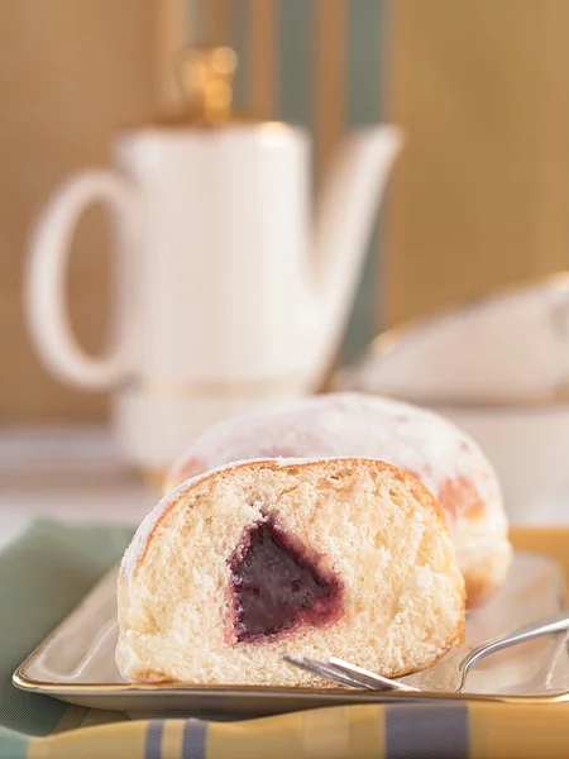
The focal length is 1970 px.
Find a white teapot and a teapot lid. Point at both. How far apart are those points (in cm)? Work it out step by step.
White teapot: at (209, 265), depth ≈ 98.5 cm
Teapot lid: at (204, 86), depth ≈ 100.2 cm
Offset in the image plane ≈ 9.2 cm
Depth offset = 100.2 - 98.5 = 1.7 cm
Distance = sqrt(offset in the image plane^2 + depth offset^2) = sqrt(9.2^2 + 1.7^2) = 9.4 cm
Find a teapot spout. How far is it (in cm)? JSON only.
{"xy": [349, 229], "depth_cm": 103.6}
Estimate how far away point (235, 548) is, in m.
0.639
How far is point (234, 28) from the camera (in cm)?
121.1
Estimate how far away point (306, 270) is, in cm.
103.5
